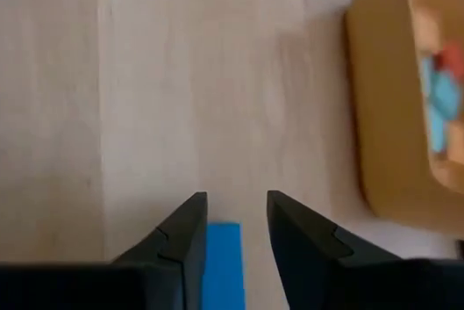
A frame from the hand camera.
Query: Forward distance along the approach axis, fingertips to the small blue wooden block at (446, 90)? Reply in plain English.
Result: 125 millimetres ahead.
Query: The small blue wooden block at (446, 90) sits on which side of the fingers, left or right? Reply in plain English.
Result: My answer: right.
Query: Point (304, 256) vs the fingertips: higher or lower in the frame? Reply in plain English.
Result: Point (304, 256) is lower in the frame.
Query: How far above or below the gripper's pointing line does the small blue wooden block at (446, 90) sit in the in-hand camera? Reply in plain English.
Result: Around 25 millimetres up, I think.
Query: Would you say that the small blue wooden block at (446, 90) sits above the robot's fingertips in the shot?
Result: Yes.
